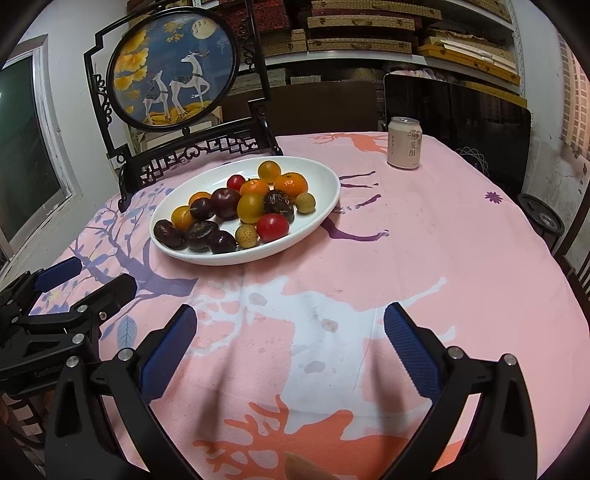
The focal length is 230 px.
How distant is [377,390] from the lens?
12.1 cm

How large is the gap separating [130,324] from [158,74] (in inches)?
18.94

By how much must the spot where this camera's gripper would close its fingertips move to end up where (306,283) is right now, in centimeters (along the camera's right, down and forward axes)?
(1.2, 0.2, 7.5)

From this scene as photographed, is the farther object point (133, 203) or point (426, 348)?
point (133, 203)

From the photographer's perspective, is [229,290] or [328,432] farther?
[229,290]

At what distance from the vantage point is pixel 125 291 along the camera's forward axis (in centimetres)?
11.6

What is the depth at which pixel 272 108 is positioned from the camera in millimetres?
1047

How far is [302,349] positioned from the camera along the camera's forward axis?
15.5 centimetres

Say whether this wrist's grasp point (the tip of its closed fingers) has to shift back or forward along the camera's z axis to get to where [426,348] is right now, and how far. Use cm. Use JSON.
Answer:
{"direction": "back", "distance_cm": 6.0}

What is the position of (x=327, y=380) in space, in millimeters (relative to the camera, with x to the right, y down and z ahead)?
(25, 95, 133)

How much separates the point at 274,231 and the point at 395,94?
40.10 inches

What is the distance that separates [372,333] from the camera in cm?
15.6

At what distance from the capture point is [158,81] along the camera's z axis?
0.335m

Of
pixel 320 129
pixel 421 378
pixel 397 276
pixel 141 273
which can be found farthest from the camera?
pixel 320 129

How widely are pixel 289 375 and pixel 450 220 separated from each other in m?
0.256

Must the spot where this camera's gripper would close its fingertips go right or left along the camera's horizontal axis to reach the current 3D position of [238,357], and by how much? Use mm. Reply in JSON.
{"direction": "left", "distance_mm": 42}

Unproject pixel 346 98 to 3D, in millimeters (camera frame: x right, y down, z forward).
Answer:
(274, -711, 947)

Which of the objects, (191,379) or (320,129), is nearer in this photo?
(191,379)

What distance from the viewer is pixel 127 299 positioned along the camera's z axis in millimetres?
117

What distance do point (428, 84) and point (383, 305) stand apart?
3.618 feet

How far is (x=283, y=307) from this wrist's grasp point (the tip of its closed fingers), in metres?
0.061

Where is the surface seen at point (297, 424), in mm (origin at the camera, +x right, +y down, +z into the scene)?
(4, 118, 111)

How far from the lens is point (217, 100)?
41.0 centimetres

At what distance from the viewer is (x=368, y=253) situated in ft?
0.726

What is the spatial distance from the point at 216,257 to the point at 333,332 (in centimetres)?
11.5

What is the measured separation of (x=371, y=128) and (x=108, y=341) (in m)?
1.245

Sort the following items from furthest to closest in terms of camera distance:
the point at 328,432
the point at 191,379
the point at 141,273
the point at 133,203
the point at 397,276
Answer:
the point at 133,203 → the point at 141,273 → the point at 397,276 → the point at 191,379 → the point at 328,432
